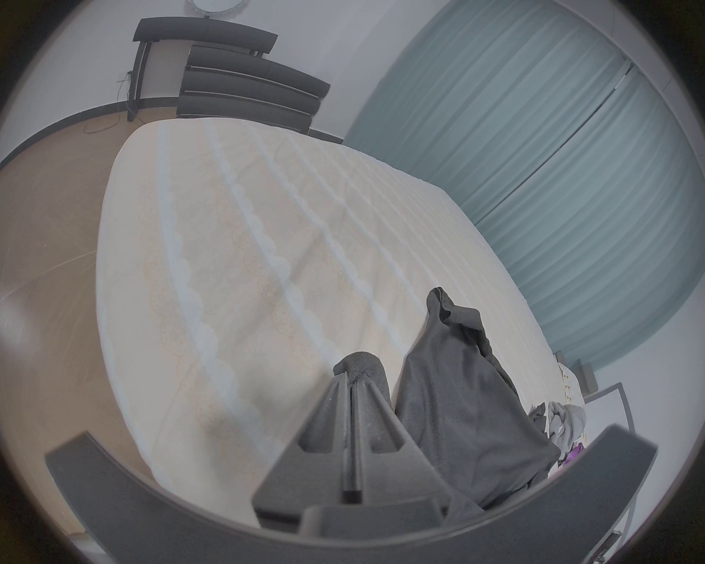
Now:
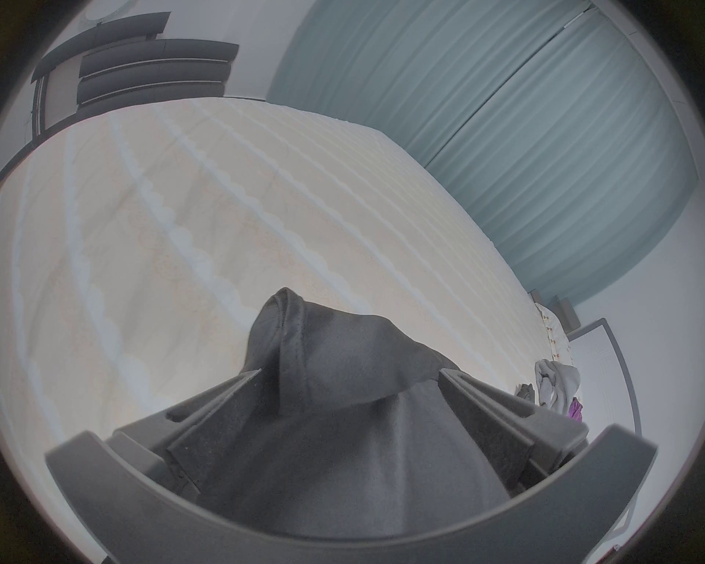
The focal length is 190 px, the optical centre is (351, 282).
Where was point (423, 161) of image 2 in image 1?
[474, 219]
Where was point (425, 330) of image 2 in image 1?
hidden
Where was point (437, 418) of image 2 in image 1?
[489, 379]
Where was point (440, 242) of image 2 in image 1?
[489, 289]
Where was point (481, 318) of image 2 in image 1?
[512, 347]
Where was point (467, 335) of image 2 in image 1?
[502, 351]
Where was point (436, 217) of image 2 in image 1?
[486, 271]
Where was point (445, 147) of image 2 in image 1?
[495, 209]
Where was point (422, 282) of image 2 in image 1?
[480, 310]
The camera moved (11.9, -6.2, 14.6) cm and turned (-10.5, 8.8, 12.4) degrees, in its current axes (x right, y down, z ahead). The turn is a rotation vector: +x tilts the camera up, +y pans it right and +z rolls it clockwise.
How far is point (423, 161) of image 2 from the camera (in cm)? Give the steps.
Match in image 1: (474, 219)
Lens distortion: too large to triangulate
Depth ≈ 111.6 cm
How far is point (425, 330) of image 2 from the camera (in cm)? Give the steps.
Match in image 1: hidden, so can't triangulate
Depth ≈ 19.9 cm
